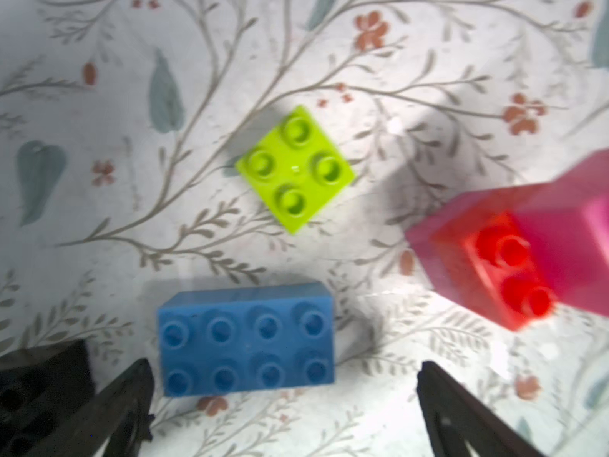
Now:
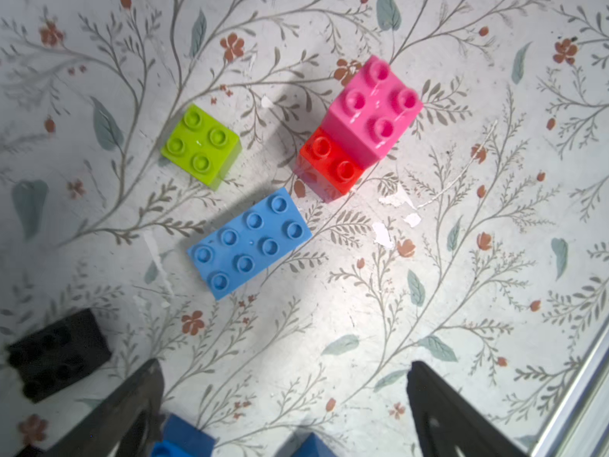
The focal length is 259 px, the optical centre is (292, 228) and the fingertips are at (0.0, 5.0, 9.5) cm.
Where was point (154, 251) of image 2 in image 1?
[187, 290]
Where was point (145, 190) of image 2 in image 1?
[196, 203]
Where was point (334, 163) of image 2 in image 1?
[523, 285]
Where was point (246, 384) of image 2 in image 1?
out of view
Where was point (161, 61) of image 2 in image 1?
[264, 23]
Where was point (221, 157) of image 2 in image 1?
[323, 200]
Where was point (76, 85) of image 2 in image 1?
[139, 26]
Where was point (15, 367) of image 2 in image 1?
out of view
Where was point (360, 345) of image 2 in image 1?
out of view
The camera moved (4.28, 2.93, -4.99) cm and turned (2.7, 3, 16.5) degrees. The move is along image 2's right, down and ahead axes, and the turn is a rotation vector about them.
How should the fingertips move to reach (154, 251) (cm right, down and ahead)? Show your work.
Match in image 1: (187, 290)
Lens distortion: small
Without the rotation = (187, 290) rotated by (-2.7, -3, -16.5) degrees = (194, 335)
Parallax in y = 335 − 251 = 84 px
Pixels from centre = 335 − 228 = 107 px
Depth = (focal length × move down − pixels from centre × move ahead) / parallax = (259 × 2.93 − 107 × (-4.99)) / 84 = (758.87 − (-533.93)) / 84 = 1292.8 / 84 = 15.4 cm
Right of the camera = (x − centre x) × depth / focal length = (154 − 292) × 15.4 / 259 = -8.2 cm
Down from the camera = (y − centre y) × depth / focal length = (251 − 228) × 15.4 / 259 = 1.4 cm
Offset = (right, down, depth) − fingertips = (-8.2, 1.4, 15.4) − (0.0, 5.0, 9.5) = (-8.2, -3.6, 5.9) cm
If I closed now, would that point be between the fingertips? no
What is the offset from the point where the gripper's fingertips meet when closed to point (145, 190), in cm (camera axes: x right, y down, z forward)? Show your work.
Match in image 1: (196, 203)
Lens distortion: small
Without the rotation = (196, 203) rotated by (-2.7, -3, -16.5) degrees = (179, 246)
Parallax in y = 246 − 190 = 56 px
Pixels from centre = 246 − 228 = 18 px
Depth = (focal length × move down − pixels from centre × move ahead) / parallax = (259 × 2.93 − 18 × (-4.99)) / 56 = (758.87 − (-89.82)) / 56 = 848.69 / 56 = 15.2 cm
Right of the camera = (x − centre x) × depth / focal length = (145 − 292) × 15.2 / 259 = -8.6 cm
Down from the camera = (y − centre y) × depth / focal length = (190 − 228) × 15.2 / 259 = -2.2 cm
Offset = (right, down, depth) − fingertips = (-8.6, -2.2, 15.2) − (0.0, 5.0, 9.5) = (-8.6, -7.2, 5.7) cm
If I closed now, would that point be between the fingertips? no
